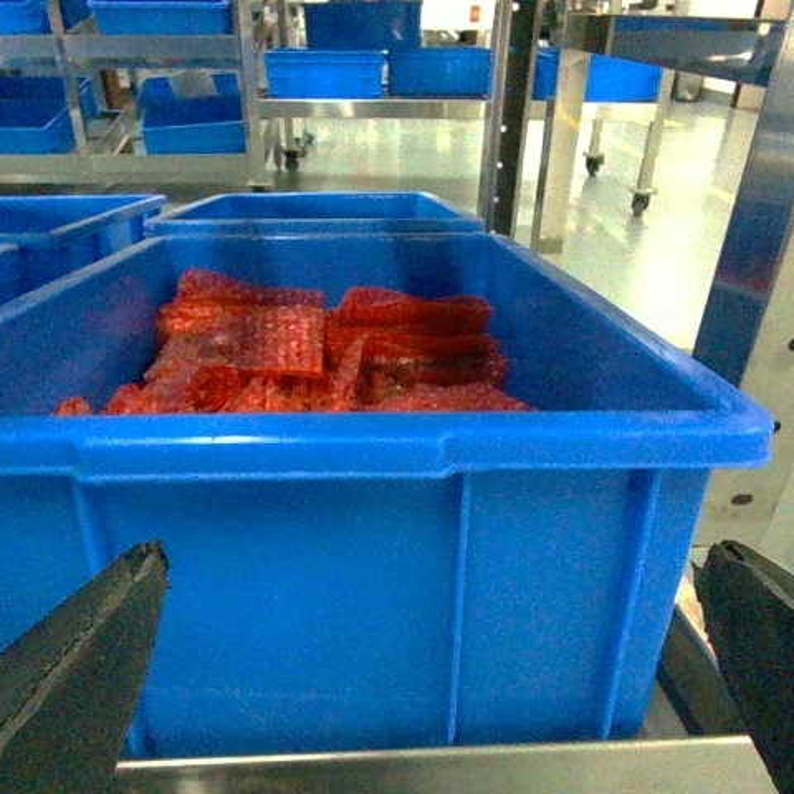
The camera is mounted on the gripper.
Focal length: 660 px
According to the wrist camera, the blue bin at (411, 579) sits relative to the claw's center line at 11 cm down.
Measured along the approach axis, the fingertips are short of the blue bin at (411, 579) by 11 cm.
